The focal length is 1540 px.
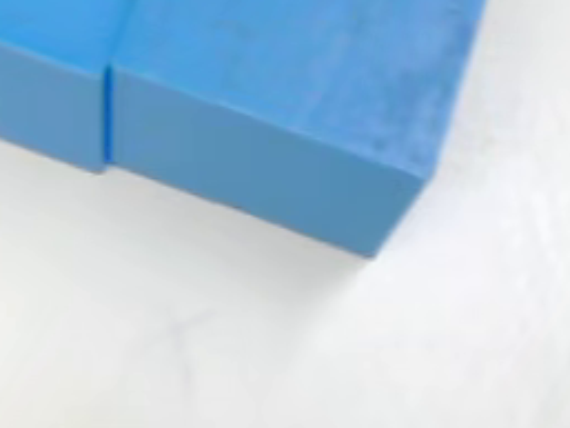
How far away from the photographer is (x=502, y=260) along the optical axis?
0.914 ft

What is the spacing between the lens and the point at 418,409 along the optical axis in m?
0.270

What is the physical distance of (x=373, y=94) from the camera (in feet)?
0.748

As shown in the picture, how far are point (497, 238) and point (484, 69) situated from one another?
0.033m

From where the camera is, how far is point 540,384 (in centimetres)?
27.3

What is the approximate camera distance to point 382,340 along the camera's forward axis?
0.273 m

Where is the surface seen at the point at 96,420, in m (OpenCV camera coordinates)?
(-0.033, 0.036, 0.264)

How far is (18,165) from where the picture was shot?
27.5cm

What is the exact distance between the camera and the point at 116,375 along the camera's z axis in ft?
0.875

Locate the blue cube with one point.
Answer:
[309, 25]

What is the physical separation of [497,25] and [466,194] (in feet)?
0.115

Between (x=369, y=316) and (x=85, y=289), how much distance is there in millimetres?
51

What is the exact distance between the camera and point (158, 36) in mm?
228

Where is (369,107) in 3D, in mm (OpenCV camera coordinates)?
(12, -16, 228)

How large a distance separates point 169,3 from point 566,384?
0.103m
